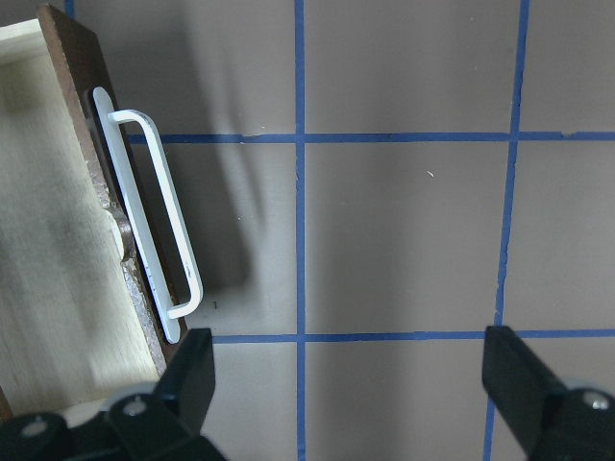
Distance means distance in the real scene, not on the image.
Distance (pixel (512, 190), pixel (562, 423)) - 455 millimetres
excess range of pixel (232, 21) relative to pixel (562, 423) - 370 millimetres
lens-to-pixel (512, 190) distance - 510 millimetres
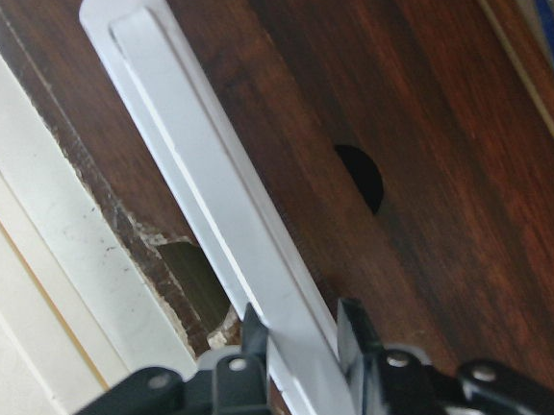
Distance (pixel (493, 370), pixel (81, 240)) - 161 millimetres
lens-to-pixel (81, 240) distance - 192 millimetres
